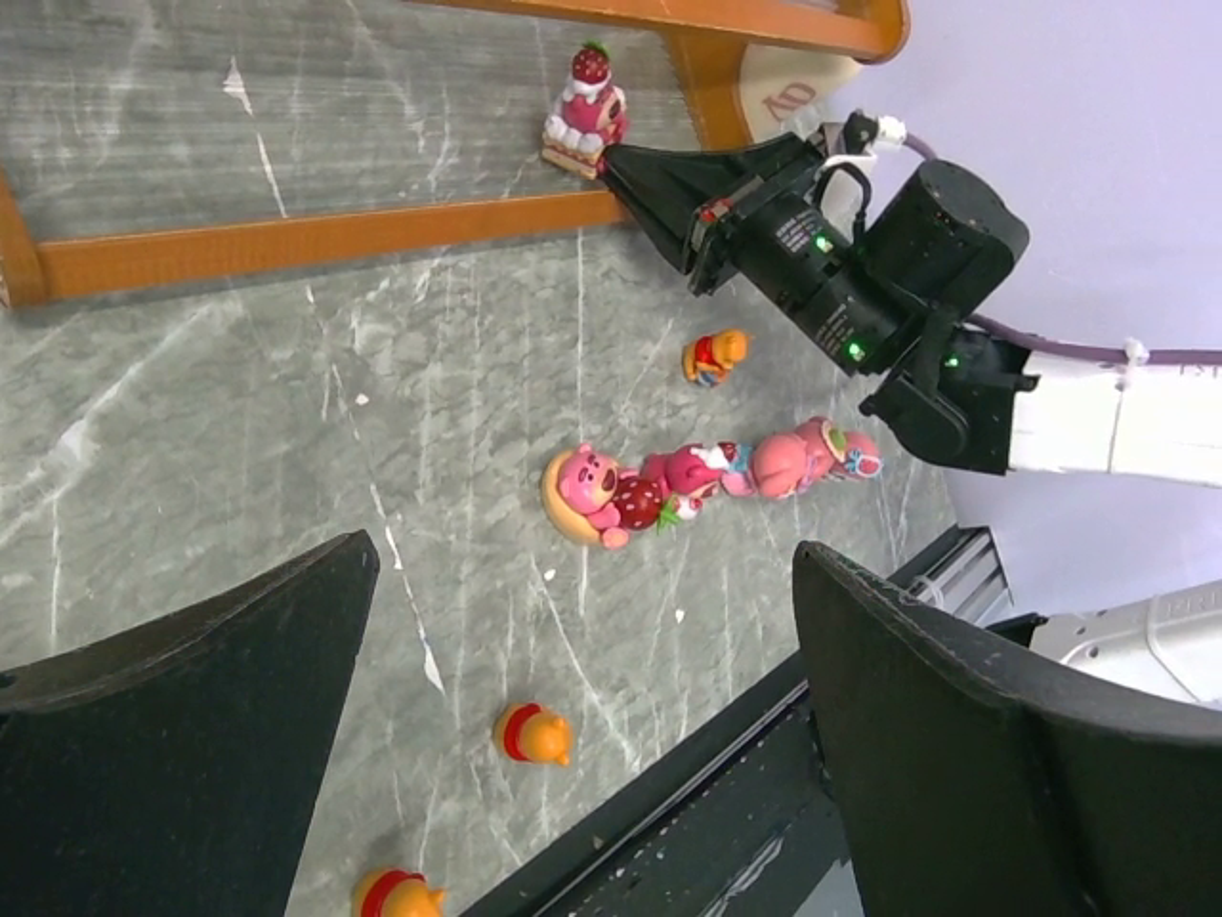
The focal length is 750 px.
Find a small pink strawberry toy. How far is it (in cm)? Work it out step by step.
Location: (587, 119)
Edges: (567, 168), (610, 70)
Span in pixels = √((610 - 567)² + (168 - 70)²) = 107 px
True span ≈ 6.5 cm
Distance from the camera = focal length · true span / span in pixels = 750 · 6.5 / 107 = 45.6 cm
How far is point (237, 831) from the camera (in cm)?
9.7
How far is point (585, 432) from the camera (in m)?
0.466
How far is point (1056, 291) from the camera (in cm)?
70.3
